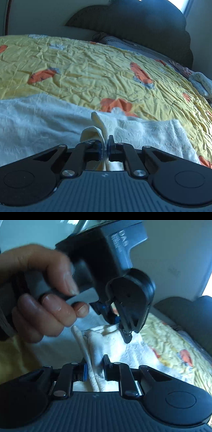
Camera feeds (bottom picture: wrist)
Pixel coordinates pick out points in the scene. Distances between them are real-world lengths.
Q: Find the distance between pixel (159, 245) and pixel (11, 347). Tell me briefly.
A: It's about 1735 millimeters.
Q: Range to pixel (132, 275)? Tell me briefly.
A: Around 100 millimeters.
Q: How far does the camera sit from pixel (126, 328)? Tell me briefly.
A: Roughly 157 millimeters from the viewpoint.
Q: Please tell me the depth of pixel (27, 264) as seen from the camera. Tell me briefly.
A: About 73 millimeters from the camera.
Q: What's the straight distance from pixel (126, 328) over to pixel (6, 343)? Tell me briefly.
A: 159 millimeters
Q: farther from camera: pixel (159, 245) or pixel (6, 343)? Tell me briefly.
A: The farther one is pixel (159, 245).
